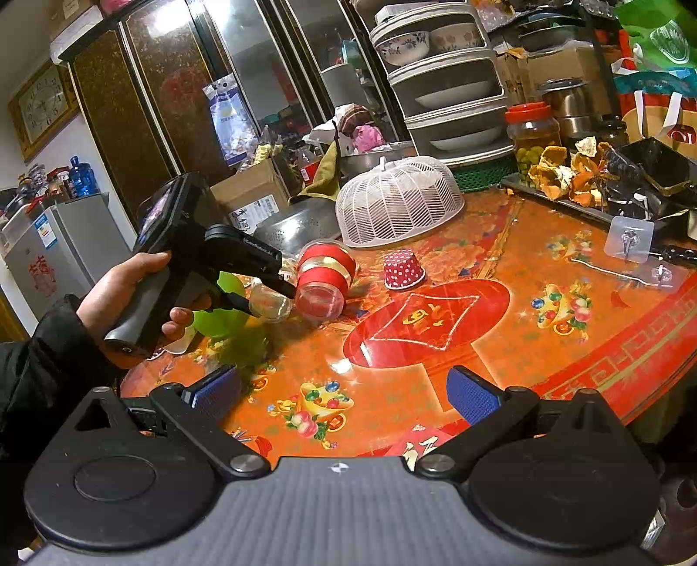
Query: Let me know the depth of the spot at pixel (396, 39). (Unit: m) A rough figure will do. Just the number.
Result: 0.44
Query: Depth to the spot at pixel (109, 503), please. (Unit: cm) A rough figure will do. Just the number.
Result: 3
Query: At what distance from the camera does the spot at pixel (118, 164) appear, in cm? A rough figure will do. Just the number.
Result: 107
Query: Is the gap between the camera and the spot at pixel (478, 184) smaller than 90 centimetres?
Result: Yes
